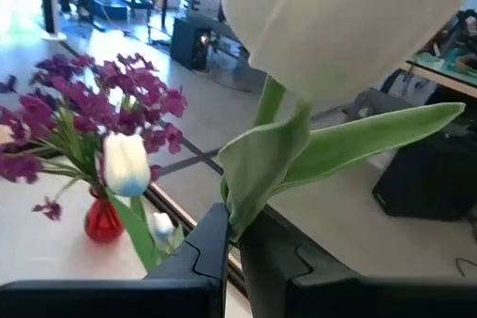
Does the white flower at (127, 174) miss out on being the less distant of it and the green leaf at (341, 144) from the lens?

Yes.

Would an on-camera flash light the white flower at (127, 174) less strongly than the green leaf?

Yes.

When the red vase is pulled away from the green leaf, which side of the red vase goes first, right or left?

Left.

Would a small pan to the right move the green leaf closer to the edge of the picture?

No.

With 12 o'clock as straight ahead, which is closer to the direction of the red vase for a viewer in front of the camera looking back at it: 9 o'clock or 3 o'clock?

3 o'clock.

